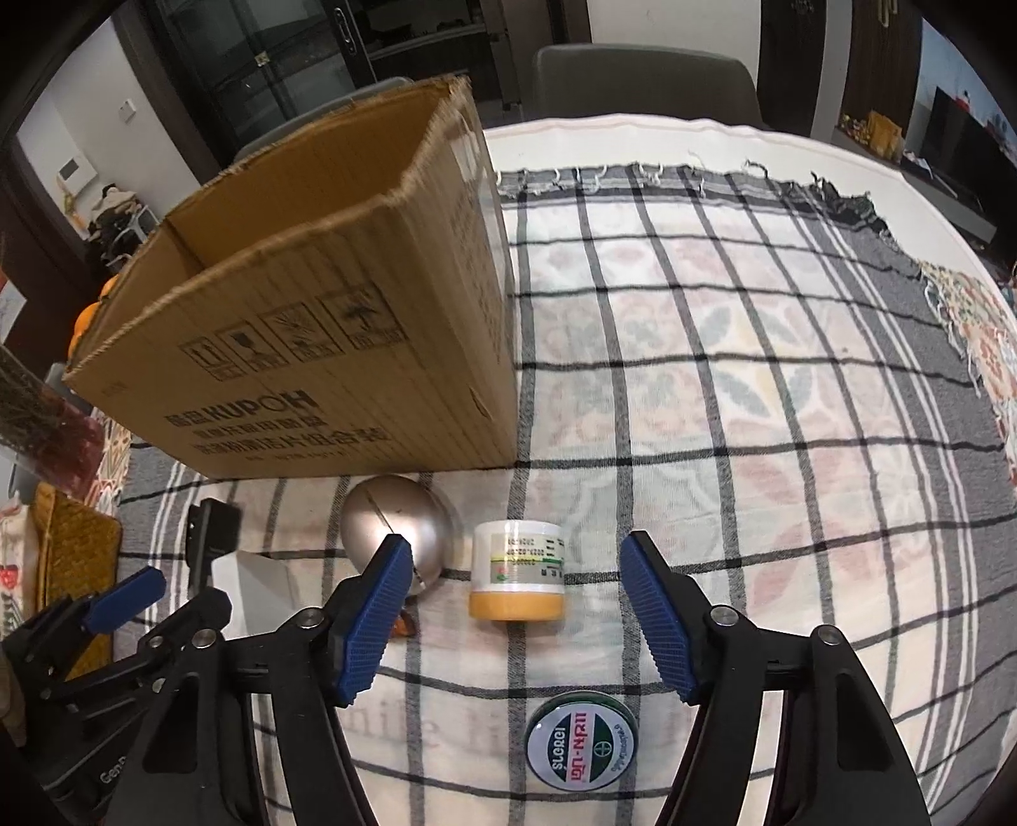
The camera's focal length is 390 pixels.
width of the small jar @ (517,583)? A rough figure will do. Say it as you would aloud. four centimetres
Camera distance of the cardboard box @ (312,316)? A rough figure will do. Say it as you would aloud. nine centimetres
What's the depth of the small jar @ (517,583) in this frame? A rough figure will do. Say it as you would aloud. fourteen centimetres
